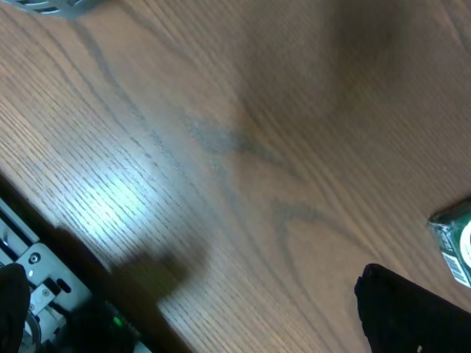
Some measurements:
Should the end effector go left or right so it's aligned with the barcode seen at (452, 262)? Answer: right
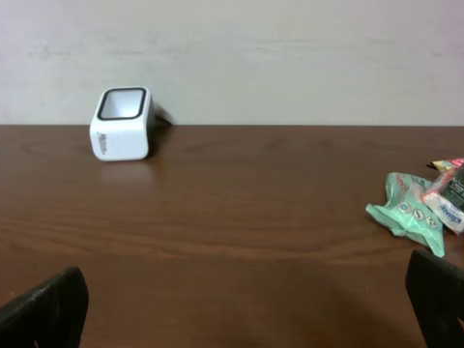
Should the end effector go left or right so it's aligned with the teal packet seen at (405, 216)? Answer: right
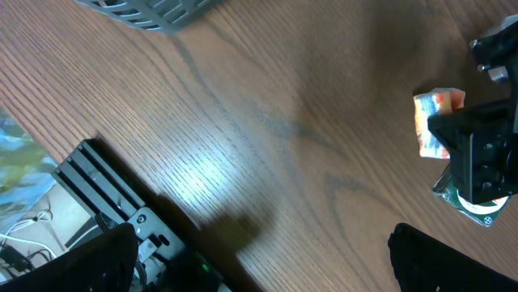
Should the end effector go left or right so it's aligned with the teal packet seen at (482, 213)? Answer: right
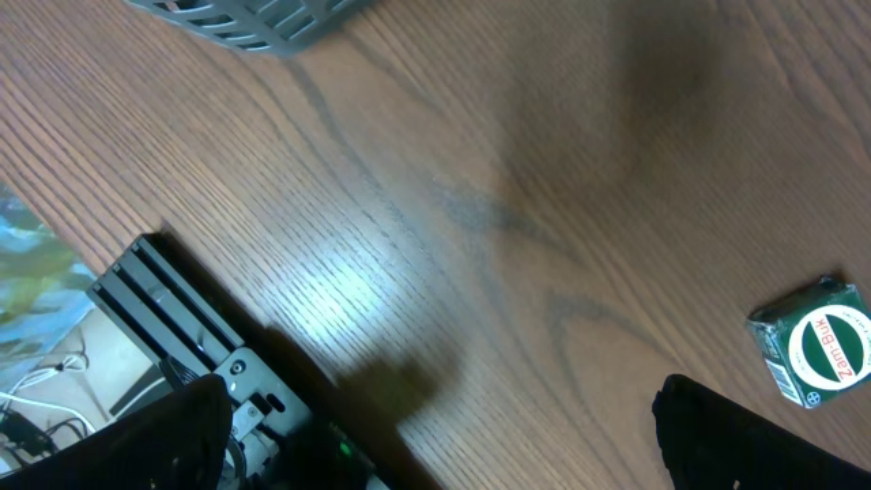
Should the end effector go left or right so it's aligned with the barcode seen at (779, 372)? Answer: right
